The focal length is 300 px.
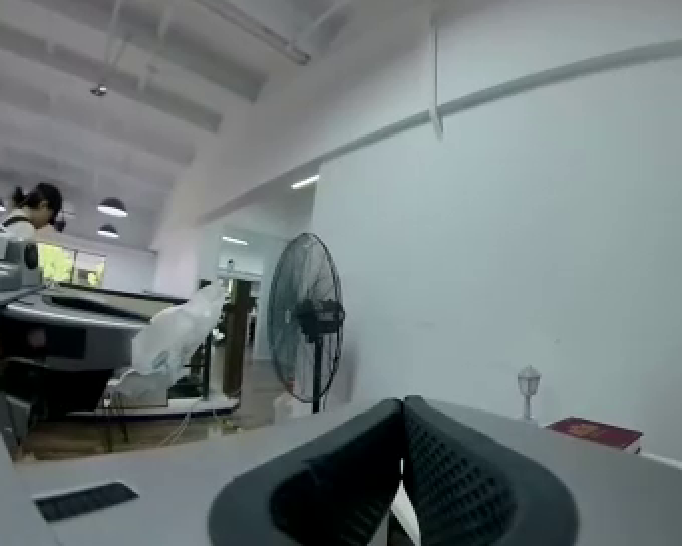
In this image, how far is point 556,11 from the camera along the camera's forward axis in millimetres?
989

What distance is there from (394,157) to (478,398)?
4.769ft

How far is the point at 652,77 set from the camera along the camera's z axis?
2.278 ft

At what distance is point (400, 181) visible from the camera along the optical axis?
173.6 cm

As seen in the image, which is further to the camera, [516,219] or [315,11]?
[315,11]

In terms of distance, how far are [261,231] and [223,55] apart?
2.475 metres

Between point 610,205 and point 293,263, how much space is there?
1.527 m

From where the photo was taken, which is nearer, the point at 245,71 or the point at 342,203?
the point at 342,203

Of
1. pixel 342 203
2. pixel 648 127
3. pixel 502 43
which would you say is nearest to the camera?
pixel 648 127

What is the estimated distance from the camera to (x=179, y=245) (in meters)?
5.756

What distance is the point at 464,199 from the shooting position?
1.381m

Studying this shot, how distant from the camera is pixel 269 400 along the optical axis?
3106 mm

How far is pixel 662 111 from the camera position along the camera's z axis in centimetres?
67.9

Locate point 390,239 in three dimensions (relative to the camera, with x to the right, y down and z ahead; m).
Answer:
(0.281, -0.190, 1.718)

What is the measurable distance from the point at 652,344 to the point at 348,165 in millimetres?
2072

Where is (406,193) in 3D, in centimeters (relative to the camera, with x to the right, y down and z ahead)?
(37.2, -46.1, 168.2)

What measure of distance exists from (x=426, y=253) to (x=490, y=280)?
0.384m

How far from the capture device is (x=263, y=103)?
370.5 centimetres

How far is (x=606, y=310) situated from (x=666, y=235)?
14.15 inches

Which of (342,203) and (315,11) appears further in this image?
(315,11)

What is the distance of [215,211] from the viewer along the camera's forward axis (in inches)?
170.29

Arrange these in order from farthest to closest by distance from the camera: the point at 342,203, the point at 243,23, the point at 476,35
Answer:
1. the point at 243,23
2. the point at 342,203
3. the point at 476,35

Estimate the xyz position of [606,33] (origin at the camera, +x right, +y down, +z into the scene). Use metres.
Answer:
(1.189, -1.111, 0.798)
